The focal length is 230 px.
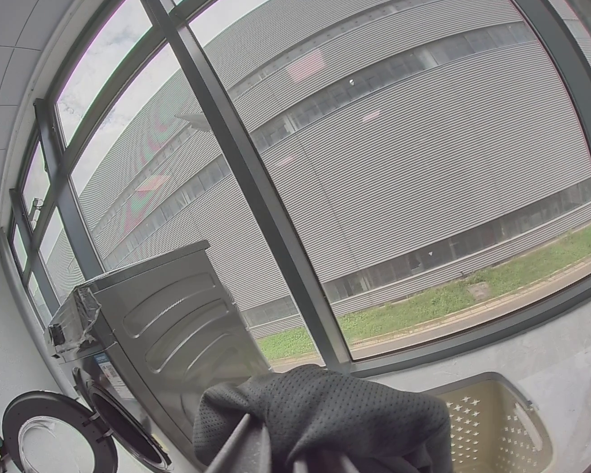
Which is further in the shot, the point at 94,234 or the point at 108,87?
the point at 94,234

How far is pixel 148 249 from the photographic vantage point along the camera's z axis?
1258 millimetres

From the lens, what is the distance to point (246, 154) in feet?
2.887

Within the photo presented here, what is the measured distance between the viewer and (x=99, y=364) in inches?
12.32

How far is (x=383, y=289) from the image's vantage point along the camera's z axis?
953mm

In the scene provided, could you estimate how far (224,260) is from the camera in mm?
1111

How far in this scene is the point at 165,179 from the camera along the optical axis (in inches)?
44.43

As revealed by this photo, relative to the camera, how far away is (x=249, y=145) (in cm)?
94.1

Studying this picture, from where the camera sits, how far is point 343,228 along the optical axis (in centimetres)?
95.4

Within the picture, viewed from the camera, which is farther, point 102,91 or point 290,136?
point 102,91

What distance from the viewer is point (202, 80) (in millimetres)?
828

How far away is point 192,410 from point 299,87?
1.121m

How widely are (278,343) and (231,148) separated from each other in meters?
0.940

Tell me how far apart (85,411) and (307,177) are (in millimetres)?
1196

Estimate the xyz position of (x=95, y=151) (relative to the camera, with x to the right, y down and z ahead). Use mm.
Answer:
(-1367, -653, 1266)

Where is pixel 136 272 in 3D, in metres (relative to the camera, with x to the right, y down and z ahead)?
(-0.334, 0.067, 0.421)

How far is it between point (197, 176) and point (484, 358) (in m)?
1.492

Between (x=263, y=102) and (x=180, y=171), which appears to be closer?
(x=263, y=102)

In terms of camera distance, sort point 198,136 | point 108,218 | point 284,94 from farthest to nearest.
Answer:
point 108,218, point 198,136, point 284,94

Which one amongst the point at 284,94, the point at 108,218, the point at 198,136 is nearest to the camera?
the point at 284,94

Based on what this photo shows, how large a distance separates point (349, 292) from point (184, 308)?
0.712 m

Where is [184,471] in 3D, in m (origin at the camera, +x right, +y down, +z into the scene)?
(-0.251, 0.537, 0.332)

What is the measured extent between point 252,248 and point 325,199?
38.8cm
